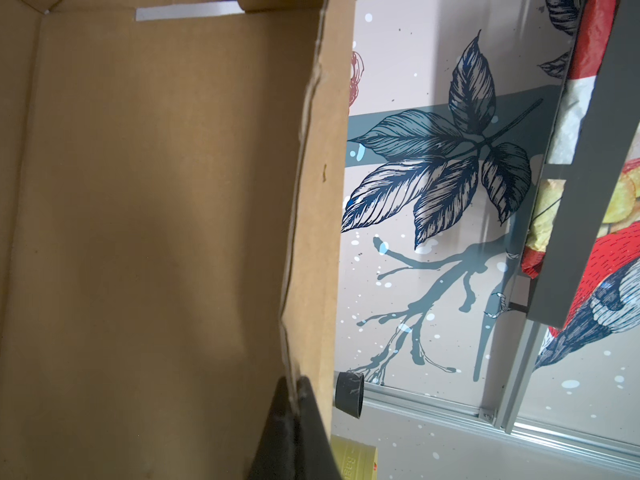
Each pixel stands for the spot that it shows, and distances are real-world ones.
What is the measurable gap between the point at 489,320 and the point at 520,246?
164 mm

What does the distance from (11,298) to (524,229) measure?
0.64m

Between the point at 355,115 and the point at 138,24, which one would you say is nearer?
the point at 138,24

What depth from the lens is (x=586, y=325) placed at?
0.54m

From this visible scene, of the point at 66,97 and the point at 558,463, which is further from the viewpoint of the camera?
the point at 558,463

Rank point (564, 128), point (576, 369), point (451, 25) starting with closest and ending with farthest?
point (564, 128) → point (451, 25) → point (576, 369)

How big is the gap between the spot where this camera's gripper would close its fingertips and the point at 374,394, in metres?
0.75

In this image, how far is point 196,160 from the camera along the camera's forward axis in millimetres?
121

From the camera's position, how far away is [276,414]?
0.07 m

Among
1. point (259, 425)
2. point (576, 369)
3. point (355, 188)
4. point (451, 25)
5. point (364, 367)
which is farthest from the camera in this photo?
point (364, 367)

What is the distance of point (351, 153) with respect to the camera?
51.4 cm

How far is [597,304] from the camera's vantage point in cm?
52.3

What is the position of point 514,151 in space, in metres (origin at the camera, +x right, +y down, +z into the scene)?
(0.302, -0.131, 0.455)

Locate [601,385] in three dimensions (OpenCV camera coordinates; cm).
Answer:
(54.7, 26.7, 58.9)

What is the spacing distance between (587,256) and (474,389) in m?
0.47

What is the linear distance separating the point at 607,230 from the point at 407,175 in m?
0.26

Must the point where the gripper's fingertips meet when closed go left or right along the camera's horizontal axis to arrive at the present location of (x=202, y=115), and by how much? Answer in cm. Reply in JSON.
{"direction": "left", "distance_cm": 4.5}

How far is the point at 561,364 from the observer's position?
1.934 feet

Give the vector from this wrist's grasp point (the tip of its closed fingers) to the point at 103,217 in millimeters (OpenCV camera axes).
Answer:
(-100, -60, 33)

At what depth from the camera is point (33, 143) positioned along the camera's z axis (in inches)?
5.02

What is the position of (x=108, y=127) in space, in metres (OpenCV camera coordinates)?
(-0.108, -0.054, 0.126)

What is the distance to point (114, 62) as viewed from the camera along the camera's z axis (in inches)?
4.94

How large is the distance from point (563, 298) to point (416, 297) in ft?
0.89

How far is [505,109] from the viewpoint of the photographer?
1.421 ft

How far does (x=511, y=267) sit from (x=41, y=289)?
0.64 m

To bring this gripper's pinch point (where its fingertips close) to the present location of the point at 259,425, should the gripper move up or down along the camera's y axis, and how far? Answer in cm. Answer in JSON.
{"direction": "down", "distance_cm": 2.9}
